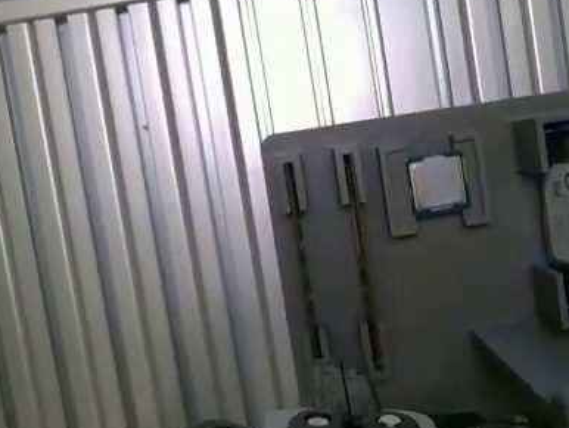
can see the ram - YES.
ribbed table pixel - (90,220)
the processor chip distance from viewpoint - 0.356 meters.
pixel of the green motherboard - Not in this picture.
